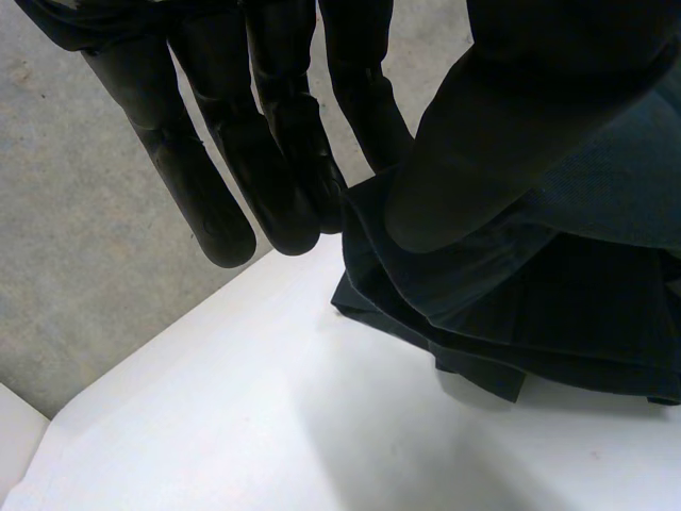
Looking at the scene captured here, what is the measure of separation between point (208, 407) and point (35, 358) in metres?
0.41

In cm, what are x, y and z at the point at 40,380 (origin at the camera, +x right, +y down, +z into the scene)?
(-48.0, 19.4, 66.1)

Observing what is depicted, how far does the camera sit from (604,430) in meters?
0.21

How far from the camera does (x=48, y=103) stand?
22.83 inches

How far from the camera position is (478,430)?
248 mm

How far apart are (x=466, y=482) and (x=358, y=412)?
0.327 feet

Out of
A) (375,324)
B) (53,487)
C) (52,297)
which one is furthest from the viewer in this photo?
(52,297)

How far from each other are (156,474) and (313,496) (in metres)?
0.19

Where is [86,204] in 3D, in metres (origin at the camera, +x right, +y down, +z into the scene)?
(-0.385, -0.082, 0.626)

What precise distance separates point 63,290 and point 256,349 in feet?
1.25

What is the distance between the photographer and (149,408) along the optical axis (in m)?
0.49

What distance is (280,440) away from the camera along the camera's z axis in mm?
330

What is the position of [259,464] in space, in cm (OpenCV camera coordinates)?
(-6.3, 15.8, 31.9)

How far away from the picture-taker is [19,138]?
0.58 m

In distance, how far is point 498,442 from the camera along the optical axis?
236 mm

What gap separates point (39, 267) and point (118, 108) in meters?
0.27

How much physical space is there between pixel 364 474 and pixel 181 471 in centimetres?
19.1

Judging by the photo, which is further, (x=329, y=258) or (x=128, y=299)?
(x=128, y=299)

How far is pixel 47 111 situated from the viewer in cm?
58.1

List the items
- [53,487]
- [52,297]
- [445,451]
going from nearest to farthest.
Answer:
1. [445,451]
2. [53,487]
3. [52,297]

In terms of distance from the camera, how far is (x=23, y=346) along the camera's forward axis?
641 millimetres

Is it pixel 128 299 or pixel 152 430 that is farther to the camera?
pixel 128 299

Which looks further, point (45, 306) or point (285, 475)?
point (45, 306)
